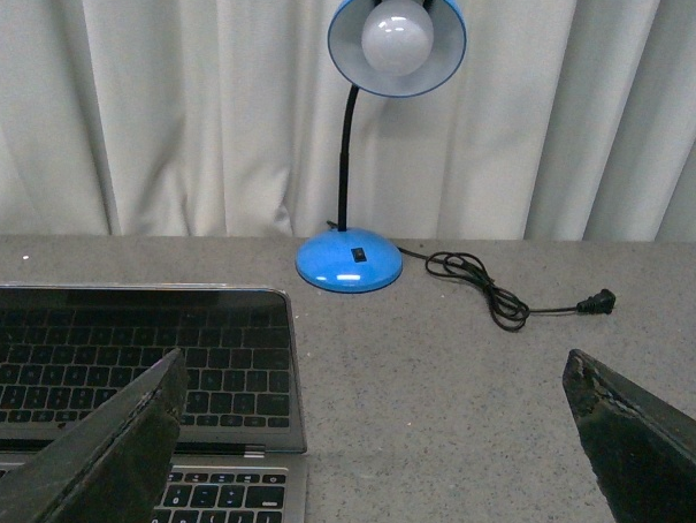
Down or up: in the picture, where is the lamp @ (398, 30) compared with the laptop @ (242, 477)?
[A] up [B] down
A

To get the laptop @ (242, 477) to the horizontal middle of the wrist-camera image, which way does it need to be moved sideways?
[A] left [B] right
B

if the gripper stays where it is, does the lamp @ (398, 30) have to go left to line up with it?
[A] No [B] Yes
B

